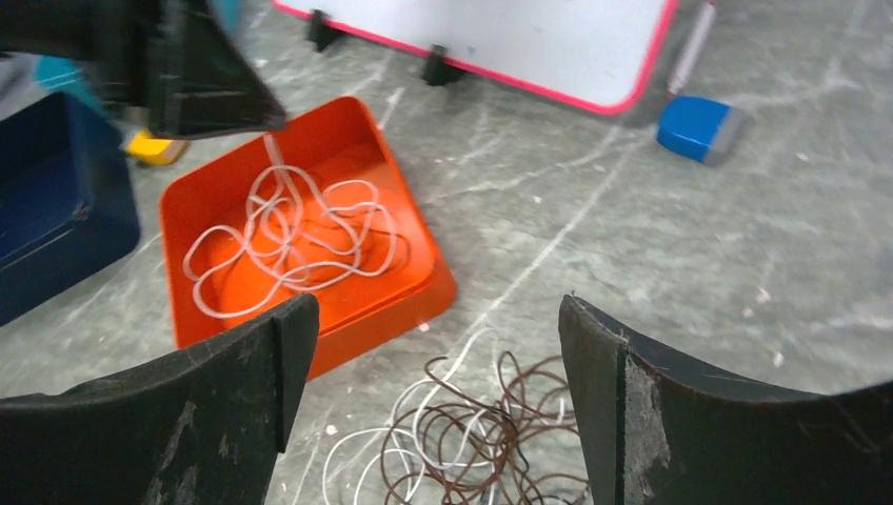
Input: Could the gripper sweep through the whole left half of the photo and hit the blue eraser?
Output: No
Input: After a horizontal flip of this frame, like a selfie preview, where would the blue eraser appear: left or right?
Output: Left
